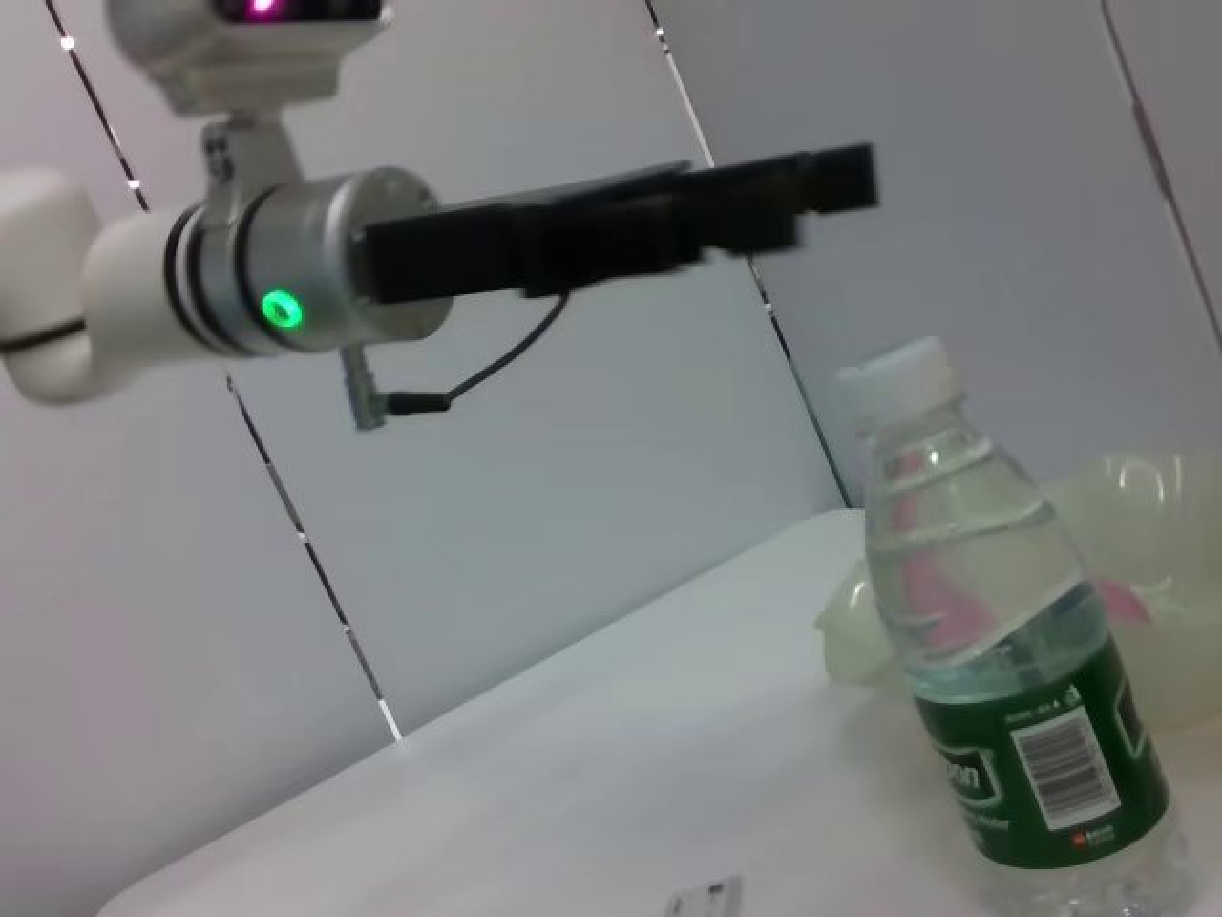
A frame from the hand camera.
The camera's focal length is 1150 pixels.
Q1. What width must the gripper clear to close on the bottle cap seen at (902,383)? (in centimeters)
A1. 2.0

